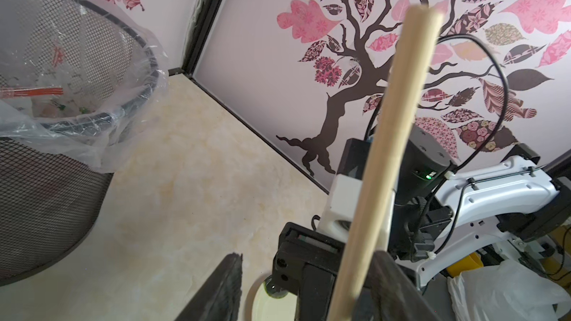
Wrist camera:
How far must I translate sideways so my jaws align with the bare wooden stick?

Right 1.8 centimetres

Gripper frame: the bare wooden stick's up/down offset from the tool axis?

Up 3.5 centimetres

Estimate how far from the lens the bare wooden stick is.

About 6.9 centimetres

